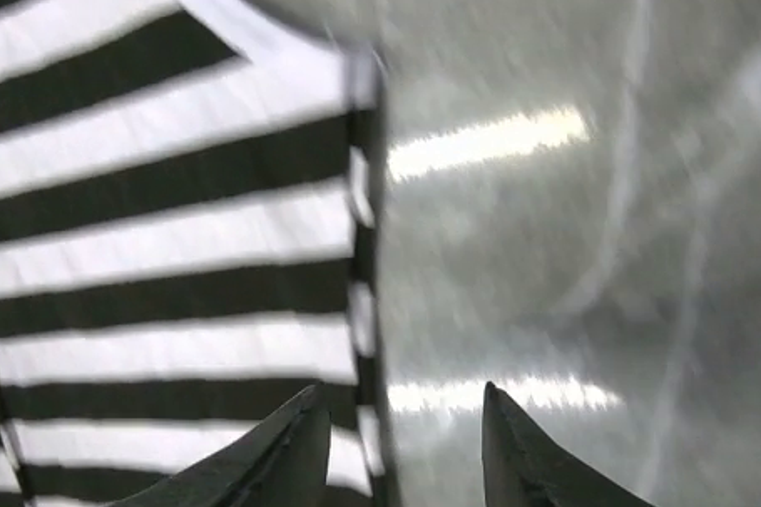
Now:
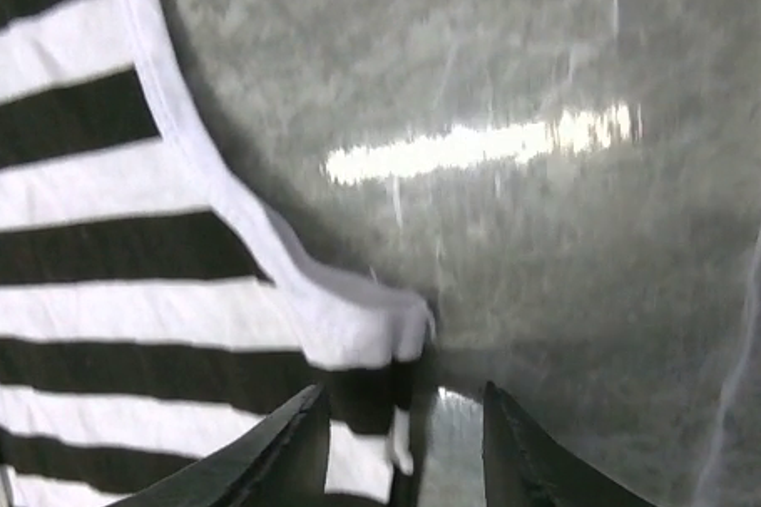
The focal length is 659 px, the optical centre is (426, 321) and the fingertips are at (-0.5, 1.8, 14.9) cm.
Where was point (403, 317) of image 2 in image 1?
[357, 63]
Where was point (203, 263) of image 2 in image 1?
[174, 65]
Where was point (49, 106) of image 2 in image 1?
out of view
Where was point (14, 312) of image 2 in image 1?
out of view
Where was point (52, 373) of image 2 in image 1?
[35, 218]
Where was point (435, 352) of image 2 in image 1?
[388, 100]
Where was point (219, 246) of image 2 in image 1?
[189, 44]
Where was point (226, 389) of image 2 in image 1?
[199, 187]
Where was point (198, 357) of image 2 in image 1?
[171, 164]
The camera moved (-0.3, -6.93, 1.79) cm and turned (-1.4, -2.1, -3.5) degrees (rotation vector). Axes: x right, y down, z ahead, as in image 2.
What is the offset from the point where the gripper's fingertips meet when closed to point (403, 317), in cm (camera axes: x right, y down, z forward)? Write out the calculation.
Match in image 1: (357, 63)
Lens distortion: small
Without the rotation = (357, 63) rotated by (1.4, 2.1, 3.5) degrees = (397, 42)
Shift in y = 42 - 317 = -275 px
Pixels from centre = 42 - 321 = -279 px
Depth = (focal length * move down - pixels from centre * move ahead) / shift = (659 * (-6.93) - (-279) * 1.79) / (-275) = (-4566.87 - (-499.41)) / (-275) = -4067.46 / (-275) = 14.8 cm
Right of the camera = (x - centre x) * depth / focal length = (403 - 426) * 14.8 / 659 = -0.5 cm
Down from the camera = (y - centre y) * depth / focal length = (317 - 321) * 14.8 / 659 = -0.1 cm
Offset = (right, down, depth) - fingertips = (-0.5, -0.1, 14.8) - (-0.5, 1.8, 14.9) = (0.0, -1.9, -0.1) cm
Would the fingertips close on that exact spot? maybe
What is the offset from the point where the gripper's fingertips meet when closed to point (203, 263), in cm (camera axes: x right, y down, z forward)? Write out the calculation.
Match in image 1: (174, 65)
Lens distortion: small
Without the rotation = (174, 65) rotated by (1.4, 2.1, 3.5) degrees = (215, 36)
Shift in y = 36 - 263 = -227 px
Pixels from centre = 36 - 321 = -285 px
Depth = (focal length * move down - pixels from centre * move ahead) / shift = (659 * (-6.93) - (-285) * 1.79) / (-227) = (-4566.87 - (-510.15)) / (-227) = -4056.72 / (-227) = 17.9 cm
Right of the camera = (x - centre x) * depth / focal length = (203 - 426) * 17.9 / 659 = -6.1 cm
Down from the camera = (y - centre y) * depth / focal length = (263 - 321) * 17.9 / 659 = -1.6 cm
Offset = (right, down, depth) - fingertips = (-6.1, -1.6, 17.9) - (-0.5, 1.8, 14.9) = (-5.6, -3.4, 3.0) cm
Would the fingertips close on that exact spot? no
